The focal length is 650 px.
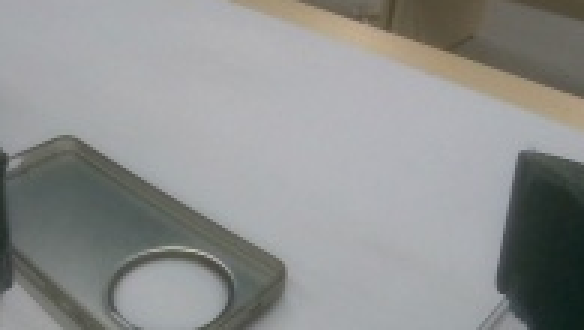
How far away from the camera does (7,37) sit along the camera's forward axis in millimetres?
484

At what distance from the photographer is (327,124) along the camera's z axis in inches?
16.48

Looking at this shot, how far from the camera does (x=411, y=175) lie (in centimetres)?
37.7

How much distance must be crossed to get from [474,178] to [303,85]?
0.14 metres

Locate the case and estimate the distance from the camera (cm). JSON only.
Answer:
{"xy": [142, 247], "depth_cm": 30.3}

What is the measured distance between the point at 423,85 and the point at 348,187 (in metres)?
0.15

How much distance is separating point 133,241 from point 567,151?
0.27 m

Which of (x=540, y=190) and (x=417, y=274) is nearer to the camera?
(x=540, y=190)

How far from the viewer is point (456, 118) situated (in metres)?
0.44

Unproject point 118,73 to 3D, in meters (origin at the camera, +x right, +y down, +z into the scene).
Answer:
(-0.125, -0.065, 0.452)

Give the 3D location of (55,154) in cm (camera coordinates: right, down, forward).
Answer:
(-13.7, -0.6, 36.1)

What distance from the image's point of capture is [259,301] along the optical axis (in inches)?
11.04

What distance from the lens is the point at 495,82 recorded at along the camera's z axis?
1.757ft

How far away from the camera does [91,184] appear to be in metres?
0.34

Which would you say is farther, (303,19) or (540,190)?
(303,19)

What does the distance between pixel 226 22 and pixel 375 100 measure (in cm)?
16.6

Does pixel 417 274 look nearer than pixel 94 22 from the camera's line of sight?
Yes

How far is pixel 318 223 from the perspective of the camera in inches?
13.07
